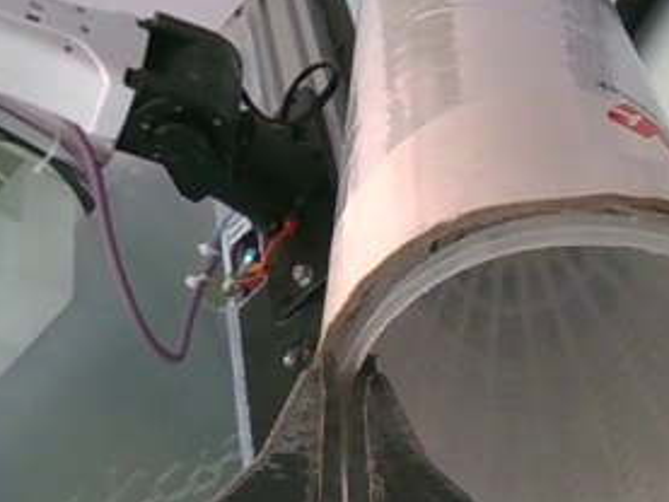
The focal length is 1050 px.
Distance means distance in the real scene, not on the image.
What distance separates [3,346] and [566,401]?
87.8cm

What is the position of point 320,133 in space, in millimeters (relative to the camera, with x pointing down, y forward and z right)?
(-81, 730, -10)

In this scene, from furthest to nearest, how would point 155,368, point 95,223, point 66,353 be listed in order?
point 95,223
point 66,353
point 155,368

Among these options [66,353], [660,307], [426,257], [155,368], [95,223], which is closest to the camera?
[426,257]

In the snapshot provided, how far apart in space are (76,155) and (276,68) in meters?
0.266

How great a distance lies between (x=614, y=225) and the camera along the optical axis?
0.459 ft

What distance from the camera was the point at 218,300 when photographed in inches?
29.26

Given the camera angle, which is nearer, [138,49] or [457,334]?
[457,334]

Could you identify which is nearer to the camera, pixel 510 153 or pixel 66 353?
pixel 510 153

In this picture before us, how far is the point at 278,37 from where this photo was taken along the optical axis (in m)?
0.871

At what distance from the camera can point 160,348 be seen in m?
0.751

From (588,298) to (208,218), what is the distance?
65.5 cm

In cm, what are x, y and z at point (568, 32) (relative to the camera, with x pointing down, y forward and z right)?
(-4.1, 19.4, 4.4)

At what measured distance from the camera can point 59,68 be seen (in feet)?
1.987

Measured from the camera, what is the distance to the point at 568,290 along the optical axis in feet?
0.570

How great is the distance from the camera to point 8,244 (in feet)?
3.213

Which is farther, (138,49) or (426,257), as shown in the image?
(138,49)

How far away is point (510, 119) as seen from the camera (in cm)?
16.2

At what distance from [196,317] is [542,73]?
598mm

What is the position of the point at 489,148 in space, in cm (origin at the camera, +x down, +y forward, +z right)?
(-1.5, 15.5, 2.3)

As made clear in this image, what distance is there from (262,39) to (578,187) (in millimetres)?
779

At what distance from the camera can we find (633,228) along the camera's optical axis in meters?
0.140
